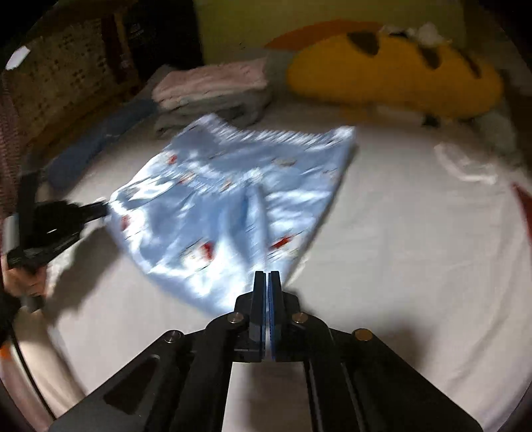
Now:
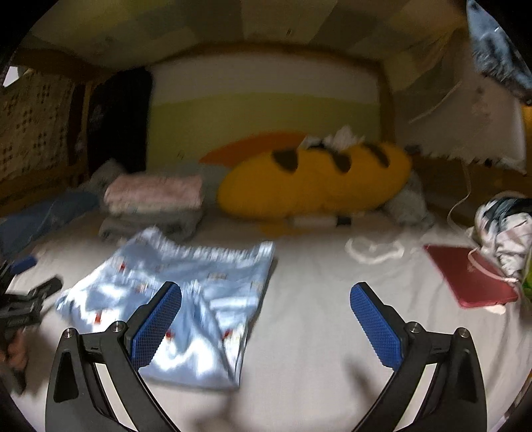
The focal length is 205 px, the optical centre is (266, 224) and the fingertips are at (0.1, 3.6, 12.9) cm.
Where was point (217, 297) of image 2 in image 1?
[278, 190]
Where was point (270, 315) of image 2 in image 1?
[344, 218]
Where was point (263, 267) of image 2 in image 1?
[340, 154]
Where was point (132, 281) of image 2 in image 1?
[179, 173]
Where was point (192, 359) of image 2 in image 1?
[224, 277]
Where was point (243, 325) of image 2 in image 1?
[306, 230]
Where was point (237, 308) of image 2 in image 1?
[303, 205]
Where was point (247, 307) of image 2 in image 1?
[316, 203]
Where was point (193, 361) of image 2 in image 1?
[225, 279]
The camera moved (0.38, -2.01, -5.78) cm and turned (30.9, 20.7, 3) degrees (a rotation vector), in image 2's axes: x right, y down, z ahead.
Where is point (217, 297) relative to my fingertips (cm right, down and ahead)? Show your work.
Same point in image 1: (278, 190)
Lens distortion: too large to triangulate
Depth: about 24.6 cm
Right of the camera: about -6.3 cm
Down from the camera: about 9.5 cm
From the fingertips = (right, down, depth) - fingertips = (-6.3, 9.5, 24.6) - (0.1, 3.6, 12.9) = (-6.4, 5.9, 11.7) cm
Between the fingers? no
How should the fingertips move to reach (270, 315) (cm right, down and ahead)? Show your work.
Same point in image 1: (344, 218)
Lens distortion: too large to triangulate
Depth: about 23.4 cm
Right of the camera: about 0.5 cm
Down from the camera: about 11.2 cm
From the fingertips = (right, down, depth) - fingertips = (0.5, 11.2, 23.4) - (0.1, 3.6, 12.9) = (0.4, 7.6, 10.5) cm
Between the fingers? no
